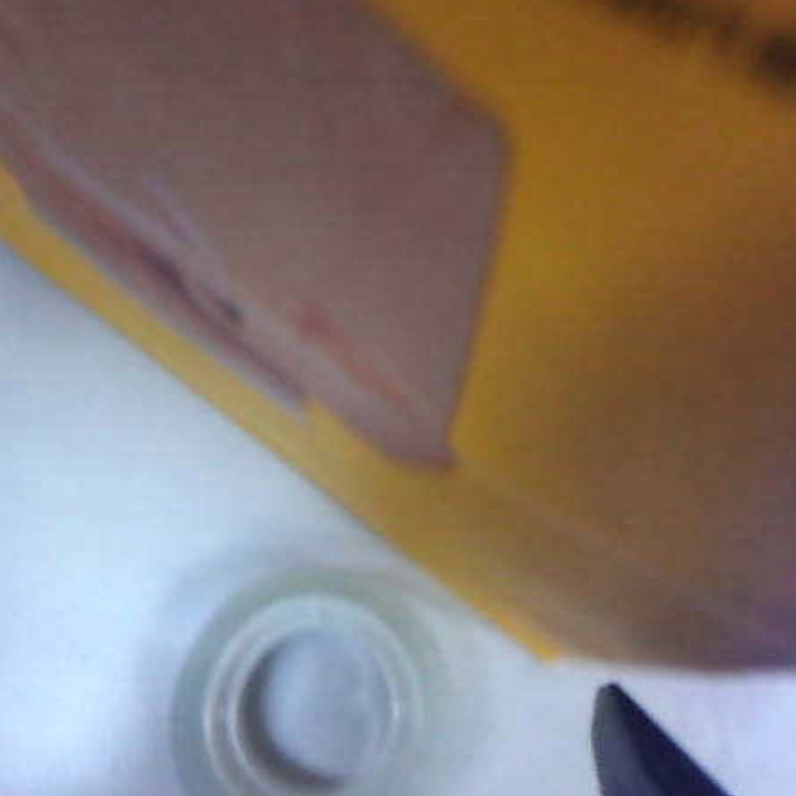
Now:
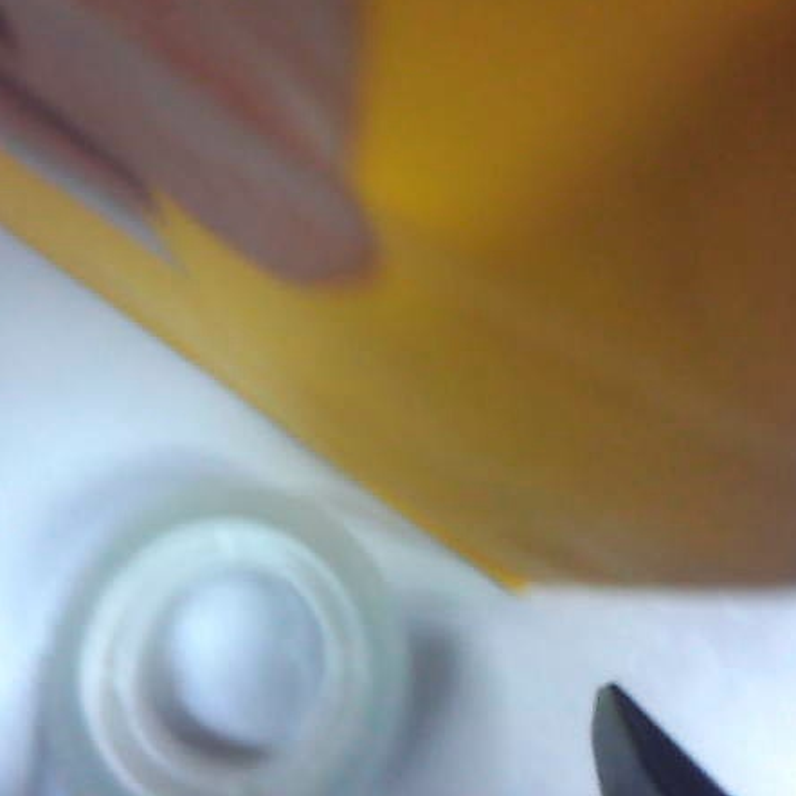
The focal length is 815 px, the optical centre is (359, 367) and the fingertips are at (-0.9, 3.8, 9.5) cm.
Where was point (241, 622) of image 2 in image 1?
[320, 674]
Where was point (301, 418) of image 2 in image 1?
[382, 518]
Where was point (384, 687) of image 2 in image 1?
[435, 732]
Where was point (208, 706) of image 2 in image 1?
[290, 741]
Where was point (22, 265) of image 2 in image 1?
[169, 394]
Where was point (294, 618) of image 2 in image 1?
[364, 674]
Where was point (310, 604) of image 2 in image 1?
[379, 664]
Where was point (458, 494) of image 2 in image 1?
[501, 585]
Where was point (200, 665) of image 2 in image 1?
[286, 707]
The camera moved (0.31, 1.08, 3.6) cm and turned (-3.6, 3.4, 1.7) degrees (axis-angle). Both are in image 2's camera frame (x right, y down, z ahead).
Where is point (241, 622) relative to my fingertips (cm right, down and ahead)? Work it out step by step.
Same point in image 1: (320, 674)
Lens distortion: small
Without the rotation = (320, 674) rotated by (3.6, -3.4, -1.7) degrees = (281, 620)
Disparity in x = 281 − 241 = 40 px
Pixels from centre = 281 − 359 = -78 px
Depth = (focal length × move right − pixels from centre × move ahead) / disparity = (815 × 0.31 − (-78) × 3.6) / 40 = (252.65 − (-280.8)) / 40 = 533.45 / 40 = 13.3 cm
Right of the camera = (x − centre x) × depth / focal length = (241 − 359) × 13.3 / 815 = -1.9 cm
Down from the camera = (y − centre y) × depth / focal length = (622 − 367) × 13.3 / 815 = 4.2 cm
From the fingertips = (right, down, depth) − fingertips = (-1.9, 4.2, 13.3) − (-0.9, 3.8, 9.5) = (-1.0, 0.4, 3.8) cm
If I closed now, would that point be between the fingertips? no
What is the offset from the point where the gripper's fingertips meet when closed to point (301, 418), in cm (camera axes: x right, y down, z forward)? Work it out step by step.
Same point in image 1: (382, 518)
Lens distortion: small
Without the rotation = (382, 518) rotated by (3.6, -3.4, -1.7) degrees = (337, 466)
Disparity in y = 466 − 418 = 48 px
Pixels from centre = 466 − 367 = 99 px
Depth = (focal length × move down − pixels from centre × move ahead) / disparity = (815 × 1.08 − 99 × 3.6) / 48 = (880.2 − 356.4) / 48 = 523.8 / 48 = 10.9 cm
Right of the camera = (x − centre x) × depth / focal length = (301 − 359) × 10.9 / 815 = -0.8 cm
Down from the camera = (y − centre y) × depth / focal length = (418 − 367) × 10.9 / 815 = 0.7 cm
From the fingertips = (right, down, depth) − fingertips = (-0.8, 0.7, 10.9) − (-0.9, 3.8, 9.5) = (0.1, -3.1, 1.4) cm
If I closed now, would that point be between the fingertips? no
